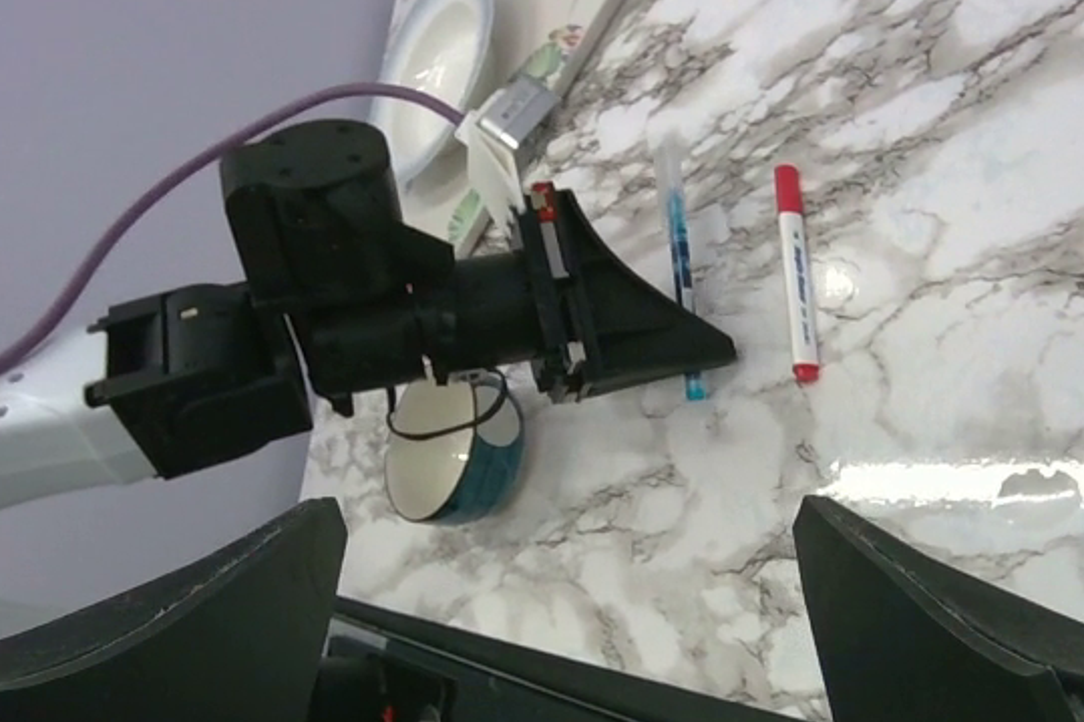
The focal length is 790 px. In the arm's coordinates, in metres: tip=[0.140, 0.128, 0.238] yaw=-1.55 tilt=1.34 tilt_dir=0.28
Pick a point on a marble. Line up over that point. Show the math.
Marble: pixel (1002, 105)
Spot straight below the gripper: (1036, 608)
Error right in the image ~ 0.028 m (measured parallel to the ground, though from here the point appears left of the landing spot)
Error up in the image ~ 0.215 m
Image right, in the arm's axes = (cos(yaw), sin(yaw)) = (cos(-1.55), sin(-1.55)) = (0.021, -1.000)
Image up, in the arm's axes = (-sin(yaw), cos(yaw)) = (1.000, 0.021)
Move = error right * image right + error up * image up = 0.028 * (0.021, -1.000) + 0.215 * (1.000, 0.021) = (0.216, -0.023) m
New position = tip + move = (0.140, 0.128) + (0.216, -0.023) = (0.356, 0.105) m
Length of the move = sqrt(0.216**2 + (-0.023)**2) = 0.217 m
Already lined up (within 0.02 m)? 0.217 >= 0.02, so no
